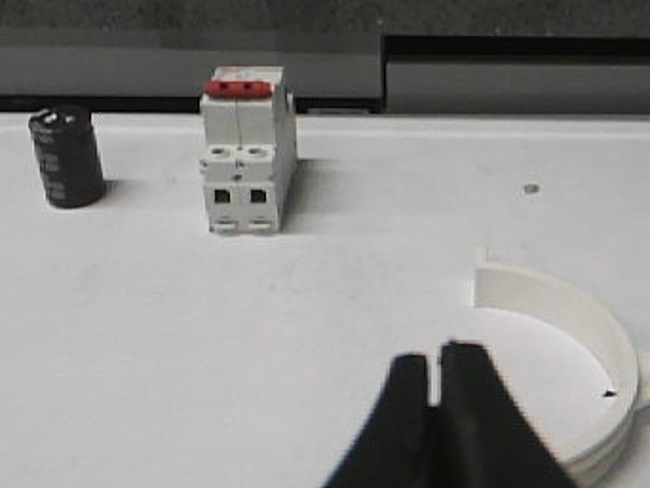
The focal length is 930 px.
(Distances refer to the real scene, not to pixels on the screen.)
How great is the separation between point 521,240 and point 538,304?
0.06 meters

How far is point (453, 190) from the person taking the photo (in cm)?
50.5

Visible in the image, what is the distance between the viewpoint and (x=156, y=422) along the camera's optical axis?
1.227 ft

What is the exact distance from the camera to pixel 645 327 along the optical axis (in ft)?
1.31

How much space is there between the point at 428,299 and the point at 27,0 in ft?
0.98

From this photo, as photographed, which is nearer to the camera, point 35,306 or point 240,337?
point 240,337

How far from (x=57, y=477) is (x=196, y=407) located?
54 mm

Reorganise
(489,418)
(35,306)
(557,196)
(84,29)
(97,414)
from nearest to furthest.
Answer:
(489,418) < (97,414) < (35,306) < (557,196) < (84,29)

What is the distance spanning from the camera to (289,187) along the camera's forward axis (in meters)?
0.51

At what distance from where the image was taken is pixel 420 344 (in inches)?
15.79

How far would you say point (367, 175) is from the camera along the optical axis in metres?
0.52

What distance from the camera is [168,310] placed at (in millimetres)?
432

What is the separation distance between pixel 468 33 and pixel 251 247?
0.18 meters

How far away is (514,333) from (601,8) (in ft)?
0.72

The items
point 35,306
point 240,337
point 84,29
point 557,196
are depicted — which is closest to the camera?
point 240,337

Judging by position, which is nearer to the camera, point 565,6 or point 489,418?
point 489,418

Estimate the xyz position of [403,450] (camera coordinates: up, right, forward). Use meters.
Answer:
(-0.019, 0.007, 0.090)

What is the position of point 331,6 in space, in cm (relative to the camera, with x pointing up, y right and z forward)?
(13.7, 0.3, 53.3)

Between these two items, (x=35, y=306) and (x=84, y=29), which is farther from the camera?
(x=84, y=29)

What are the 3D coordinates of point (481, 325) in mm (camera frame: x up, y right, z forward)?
(-36, 69, 409)

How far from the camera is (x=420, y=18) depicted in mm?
531

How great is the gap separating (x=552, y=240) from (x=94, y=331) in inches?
8.57

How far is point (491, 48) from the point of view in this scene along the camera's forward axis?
0.57 meters
